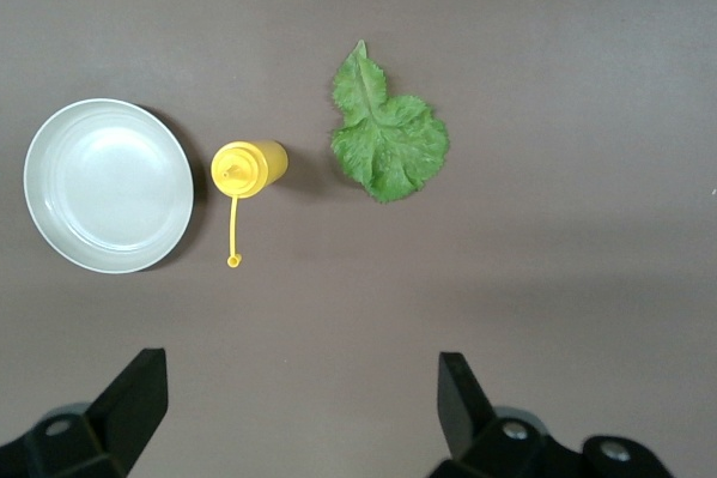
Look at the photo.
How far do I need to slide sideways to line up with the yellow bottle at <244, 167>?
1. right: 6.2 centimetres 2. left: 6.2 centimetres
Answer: 2. left: 6.2 centimetres
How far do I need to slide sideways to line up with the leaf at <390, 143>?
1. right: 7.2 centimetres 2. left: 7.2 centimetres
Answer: 1. right: 7.2 centimetres
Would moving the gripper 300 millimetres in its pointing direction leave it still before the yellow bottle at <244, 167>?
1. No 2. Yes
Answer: 1. No
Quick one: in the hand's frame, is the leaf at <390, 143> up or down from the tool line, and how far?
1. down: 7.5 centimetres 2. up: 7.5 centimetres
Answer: 2. up: 7.5 centimetres
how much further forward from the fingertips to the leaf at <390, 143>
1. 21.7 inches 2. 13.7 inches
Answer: 2. 13.7 inches
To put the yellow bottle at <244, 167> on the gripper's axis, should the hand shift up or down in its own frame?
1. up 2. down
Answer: 1. up
